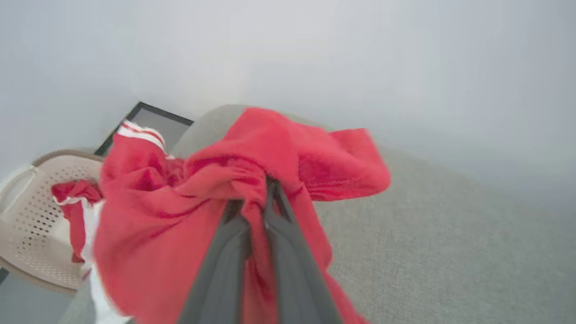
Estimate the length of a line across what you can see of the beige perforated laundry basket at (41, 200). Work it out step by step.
Physical span: about 26.2 cm
Edges: (28, 279), (49, 153)
Apparent span = sqrt((49 - 28)^2 + (279 - 153)^2) = 128 px
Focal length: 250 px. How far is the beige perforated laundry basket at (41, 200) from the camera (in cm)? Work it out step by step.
Distance from the camera = focal length * physical span / apparent span = 250 * 26.2 / 128 = 51.2 cm
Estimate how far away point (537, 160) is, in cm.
42.3
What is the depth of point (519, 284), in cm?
26.5
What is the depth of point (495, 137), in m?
0.421
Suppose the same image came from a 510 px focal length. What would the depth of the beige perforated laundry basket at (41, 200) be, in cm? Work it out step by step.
Distance from the camera = focal length * physical span / apparent span = 510 * 26.2 / 128 = 104.4 cm
